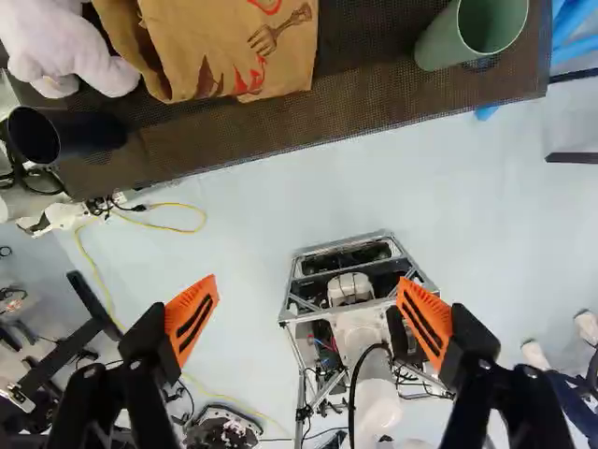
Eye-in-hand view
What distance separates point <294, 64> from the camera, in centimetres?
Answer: approx. 32.9 cm
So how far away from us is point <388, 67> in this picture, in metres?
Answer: approx. 0.420 m
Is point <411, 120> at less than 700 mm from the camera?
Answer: yep
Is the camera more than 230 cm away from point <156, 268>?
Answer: nope
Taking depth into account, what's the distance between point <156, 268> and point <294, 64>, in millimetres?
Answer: approx. 1468 mm
